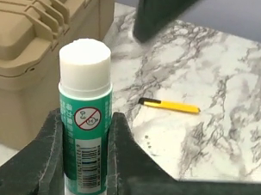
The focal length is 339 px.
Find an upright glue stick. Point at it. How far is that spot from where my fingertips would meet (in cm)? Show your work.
Where the fingertips would meet: at (91, 120), depth ≈ 14.9 cm
Upright glue stick: at (84, 82), depth ≈ 11.2 cm
Forward = object depth - fingertip depth = 11.2 - 14.9 = -3.7 cm
Right of the fingertips ≈ 0.0 cm
Down from the fingertips ≈ -1.7 cm
Distance = sqrt(forward^2 + right^2 + down^2) = sqrt((-3.7)^2 + 0.0^2 + (-1.7)^2) = 4.1 cm
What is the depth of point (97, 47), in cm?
11.6
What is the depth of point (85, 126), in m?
0.12
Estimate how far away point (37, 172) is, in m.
0.08
